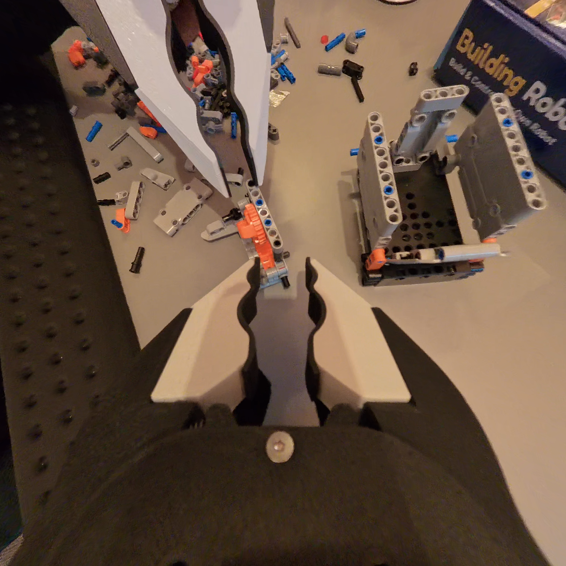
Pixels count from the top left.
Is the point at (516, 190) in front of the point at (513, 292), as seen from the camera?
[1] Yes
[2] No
[1]

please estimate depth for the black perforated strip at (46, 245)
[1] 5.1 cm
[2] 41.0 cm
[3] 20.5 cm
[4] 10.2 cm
[3]

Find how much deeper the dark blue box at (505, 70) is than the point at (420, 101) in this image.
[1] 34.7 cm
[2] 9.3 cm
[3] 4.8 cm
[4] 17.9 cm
[3]

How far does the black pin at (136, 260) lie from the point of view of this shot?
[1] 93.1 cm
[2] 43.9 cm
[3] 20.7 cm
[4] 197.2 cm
[3]

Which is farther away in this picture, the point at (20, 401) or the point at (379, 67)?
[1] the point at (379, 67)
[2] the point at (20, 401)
[1]

